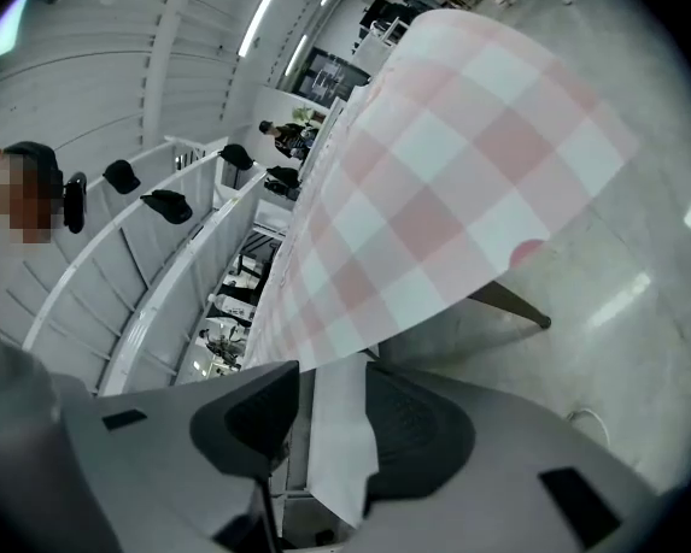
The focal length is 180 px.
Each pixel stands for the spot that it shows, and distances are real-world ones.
- dist pixel (221, 248) to pixel (441, 328)?
- About 120.0 cm.
- Let me know the depth of pixel (163, 296).
- About 42.8 cm.
- which is nearer, pixel (286, 113) or pixel (288, 215)
- Pixel (288, 215).
- How far is pixel (163, 296) from pixel (255, 182)?
- About 93.1 cm.
- Estimate the real-world distance between pixel (286, 113) and pixel (288, 215).
- About 371.8 cm.
- depth of pixel (221, 248)
- About 93.1 cm.
